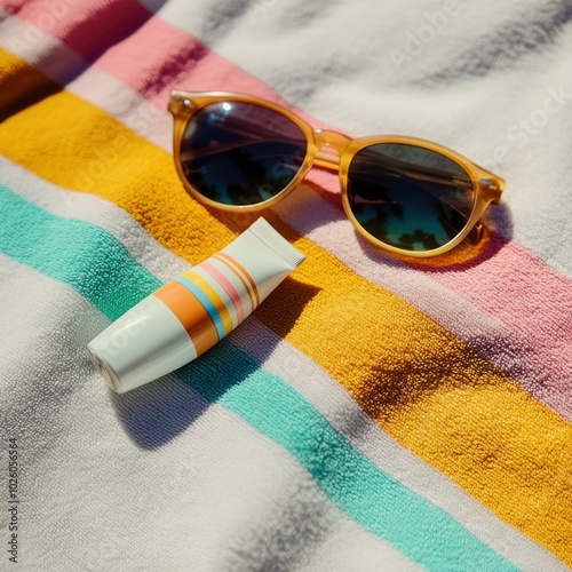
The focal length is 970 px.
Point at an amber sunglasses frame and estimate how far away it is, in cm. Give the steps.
Pixel: (333, 161)
Edges: (175, 122), (495, 203)
Apparent size = sqrt((495 - 175)^2 + (203 - 122)^2) = 330 px
True size ≈ 14.3 cm
Distance from the camera = focal length * true size / apparent size = 970 * 14.3 / 330 = 42.0 cm
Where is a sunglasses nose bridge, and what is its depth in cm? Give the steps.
Pixel: (331, 140)
Edges: (314, 135), (349, 143)
Apparent size = sqrt((349 - 314)^2 + (143 - 135)^2) = 36 px
True size ≈ 1.6 cm
Distance from the camera = focal length * true size / apparent size = 970 * 1.6 / 36 = 43.1 cm
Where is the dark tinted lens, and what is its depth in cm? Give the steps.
Pixel: (410, 196)
Edges: (348, 174), (468, 217)
Apparent size = sqrt((468 - 348)^2 + (217 - 174)^2) = 127 px
True size ≈ 5.4 cm
Distance from the camera = focal length * true size / apparent size = 970 * 5.4 / 127 = 41.2 cm
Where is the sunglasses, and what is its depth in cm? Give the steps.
Pixel: (367, 171)
Edges: (175, 132), (484, 209)
Apparent size = sqrt((484 - 175)^2 + (209 - 132)^2) = 318 px
True size ≈ 13.7 cm
Distance from the camera = focal length * true size / apparent size = 970 * 13.7 / 318 = 41.8 cm
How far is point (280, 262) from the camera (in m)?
0.390
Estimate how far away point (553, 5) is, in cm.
44.1
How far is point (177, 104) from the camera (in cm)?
42.3
